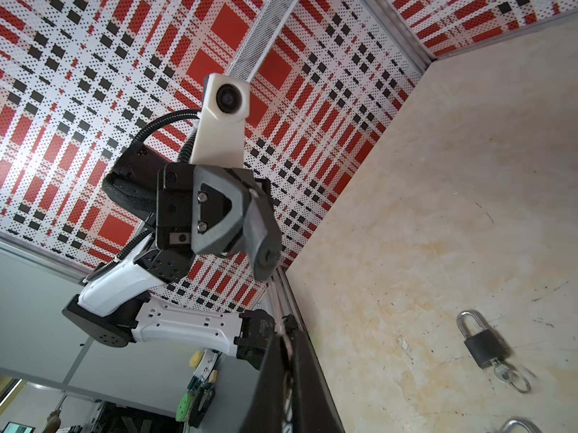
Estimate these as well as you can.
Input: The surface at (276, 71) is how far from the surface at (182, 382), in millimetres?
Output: roughly 1036 mm
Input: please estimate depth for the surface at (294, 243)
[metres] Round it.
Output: roughly 0.82 m
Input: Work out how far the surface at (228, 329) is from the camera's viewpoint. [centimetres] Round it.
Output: roughly 47 cm
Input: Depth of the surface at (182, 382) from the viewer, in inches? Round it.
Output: roughly 35 in
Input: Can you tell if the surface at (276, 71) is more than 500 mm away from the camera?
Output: yep
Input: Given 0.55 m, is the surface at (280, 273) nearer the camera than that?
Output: nope
